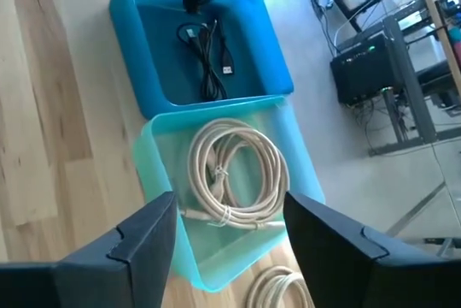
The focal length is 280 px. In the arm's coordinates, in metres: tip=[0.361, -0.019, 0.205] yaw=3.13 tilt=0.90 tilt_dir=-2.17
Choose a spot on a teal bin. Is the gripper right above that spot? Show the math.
Teal bin: pixel (217, 251)
Spot straight below the gripper: (95, 233)
Offset right in the picture ~ 0.158 m
Offset up in the picture ~ -0.015 m
Picture right, in the arm's axes = (cos(yaw), sin(yaw)) = (cos(3.13), sin(3.13)) = (-1.000, 0.012)
Picture up, in the arm's axes = (-sin(yaw), cos(yaw)) = (-0.012, -1.000)
Move = offset right * picture right + offset up * picture up = 0.158 * (-1.000, 0.012) + (-0.015) * (-0.012, -1.000) = (-0.158, 0.017) m
New position = tip + move = (0.361, -0.019) + (-0.158, 0.017) = (0.203, -0.002) m
Length of the move = sqrt((-0.158)**2 + 0.017**2) = 0.159 m
Lined up (within 0.02 m)? 0.159 >= 0.02, so no
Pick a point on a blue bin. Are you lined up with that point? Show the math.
Blue bin: pixel (164, 69)
Spot straight below the gripper: (95, 233)
Offset right in the picture ~ 0.060 m
Offset up in the picture ~ 0.223 m
Picture right, in the arm's axes = (cos(yaw), sin(yaw)) = (cos(3.13), sin(3.13)) = (-1.000, 0.012)
Picture up, in the arm's axes = (-sin(yaw), cos(yaw)) = (-0.012, -1.000)
Move = offset right * picture right + offset up * picture up = 0.060 * (-1.000, 0.012) + 0.223 * (-0.012, -1.000) = (-0.063, -0.222) m
New position = tip + move = (0.361, -0.019) + (-0.063, -0.222) = (0.298, -0.241) m
Length of the move = sqrt((-0.063)**2 + (-0.222)**2) = 0.231 m
Lined up (within 0.02 m)? 0.231 >= 0.02, so no
